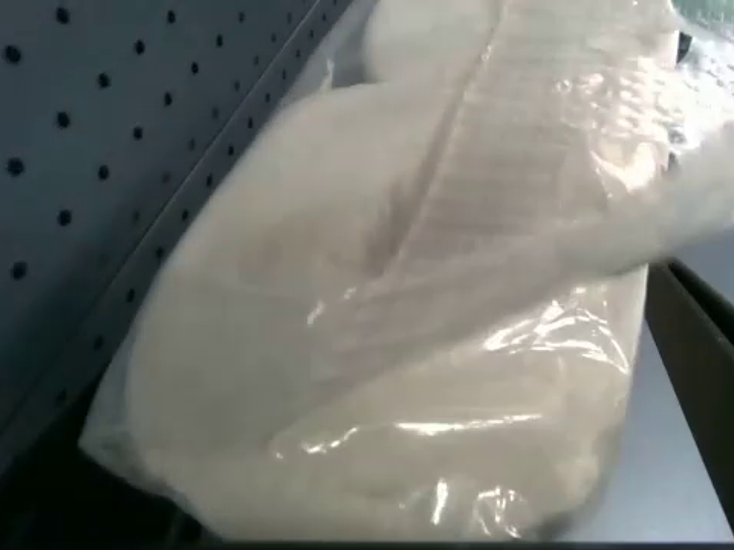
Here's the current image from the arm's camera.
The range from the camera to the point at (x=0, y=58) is 164 mm.
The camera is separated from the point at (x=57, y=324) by 200 mm.
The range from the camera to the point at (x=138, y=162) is 221 mm.
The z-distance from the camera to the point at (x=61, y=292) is 200 mm.
